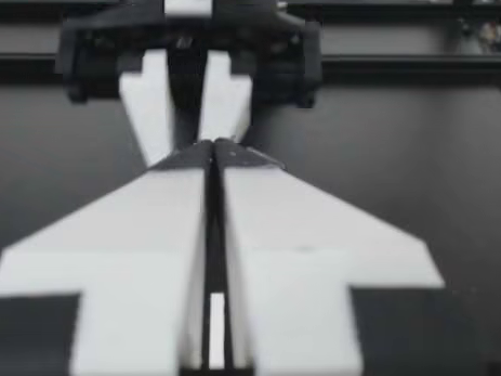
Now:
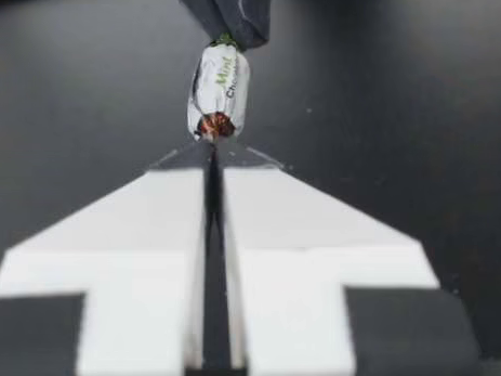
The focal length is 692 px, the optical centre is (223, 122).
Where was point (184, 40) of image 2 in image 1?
[97, 143]
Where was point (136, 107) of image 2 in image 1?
[50, 182]
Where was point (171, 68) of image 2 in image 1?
[83, 160]
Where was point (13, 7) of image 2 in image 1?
out of view
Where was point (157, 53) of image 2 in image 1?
[73, 147]
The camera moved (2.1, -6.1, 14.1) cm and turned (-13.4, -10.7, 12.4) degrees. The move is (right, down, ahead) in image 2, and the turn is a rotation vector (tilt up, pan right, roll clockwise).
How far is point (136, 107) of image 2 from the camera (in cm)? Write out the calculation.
Match in image 1: (50, 182)
Lens distortion: small
Corrected for the turn = (50, 182) rotated by (13.4, 10.7, -12.4) degrees = (181, 42)
Parallax in y = 42 - 107 = -65 px
Pixels from centre = 42 - 122 = -80 px
Depth = (focal length * move down - pixels from centre * move ahead) / parallax = (692 * (-6.1) - (-80) * 14.1) / (-65) = (-4221.2 - (-1128)) / (-65) = -3093.2 / (-65) = 47.6 cm
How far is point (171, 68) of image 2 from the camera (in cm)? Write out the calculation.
Match in image 1: (83, 160)
Lens distortion: small
Corrected for the turn = (83, 160) rotated by (13.4, 10.7, -12.4) degrees = (207, 14)
Parallax in y = 14 - 68 = -54 px
Pixels from centre = 14 - 122 = -108 px
Depth = (focal length * move down - pixels from centre * move ahead) / parallax = (692 * (-6.1) - (-108) * 14.1) / (-54) = (-4221.2 - (-1522.8)) / (-54) = -2698.4 / (-54) = 50.0 cm
